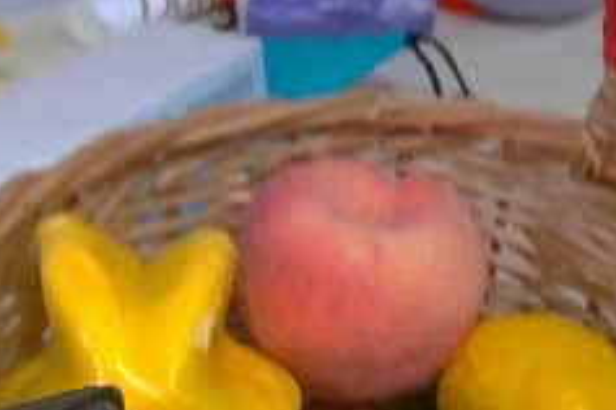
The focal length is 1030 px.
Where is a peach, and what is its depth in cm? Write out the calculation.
Location: (357, 278)
Edge pixels: (332, 399), (382, 168)
Size in the image = √((382 − 332)² + (399 − 168)²) = 236 px
True size ≈ 6.4 cm
Depth = focal length × true size / size in the image = 1030 × 6.4 / 236 = 27.9 cm
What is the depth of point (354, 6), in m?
0.610
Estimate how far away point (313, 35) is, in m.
0.616
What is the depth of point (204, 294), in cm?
21.7
